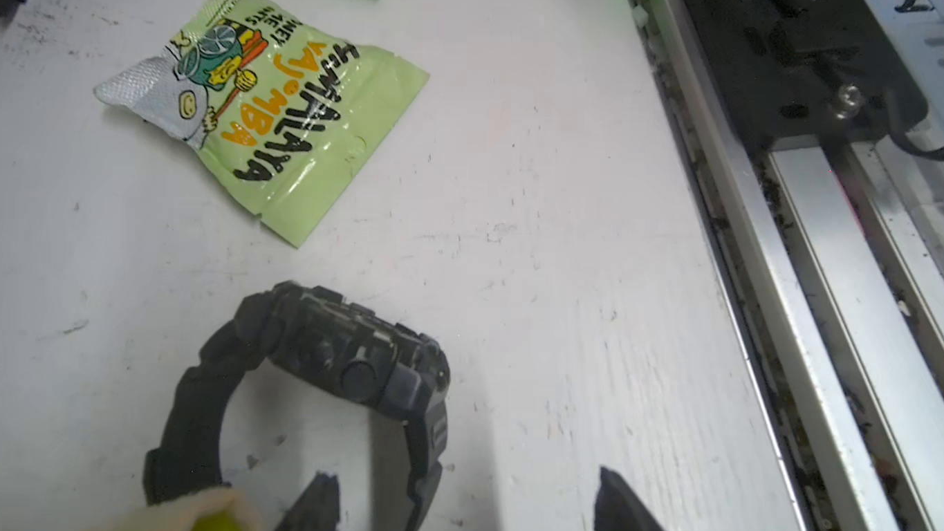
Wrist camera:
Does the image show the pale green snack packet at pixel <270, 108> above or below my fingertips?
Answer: In the image, the pale green snack packet at pixel <270, 108> is above the fingertips.
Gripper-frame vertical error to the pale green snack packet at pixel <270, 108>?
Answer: Shift 4.2 centimeters up.
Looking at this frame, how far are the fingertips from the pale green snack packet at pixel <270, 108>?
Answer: That's about 15.5 centimeters.
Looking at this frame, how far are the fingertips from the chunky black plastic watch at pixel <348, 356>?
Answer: That's about 3.8 centimeters.
